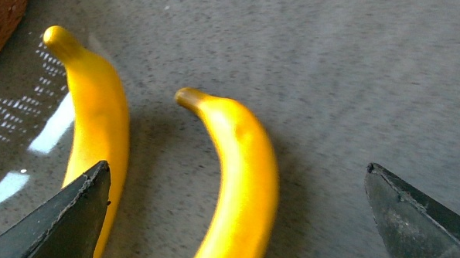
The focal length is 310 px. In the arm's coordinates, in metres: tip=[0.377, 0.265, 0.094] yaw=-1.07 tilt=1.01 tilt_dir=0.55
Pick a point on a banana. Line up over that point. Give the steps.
Banana: pixel (101, 134)
Spot straight below the gripper: (236, 214)
Gap right in the image ≈ -0.093 m
Gap up in the image ≈ 0.053 m
Image right, in the arm's axes = (cos(yaw), sin(yaw)) = (cos(-1.07), sin(-1.07)) = (0.480, -0.877)
Image up, in the arm's axes = (-sin(yaw), cos(yaw)) = (0.877, 0.480)
Move = gap right · image right + gap up · image up = -0.093 · (0.480, -0.877) + 0.053 · (0.877, 0.480) = (0.002, 0.107) m
New position = tip + move = (0.377, 0.265) + (0.002, 0.107) = (0.379, 0.372) m
Length of the move = √(0.002² + 0.107²) = 0.107 m
Lined up already (within 0.02 m)? 0.107 ≥ 0.02, so no
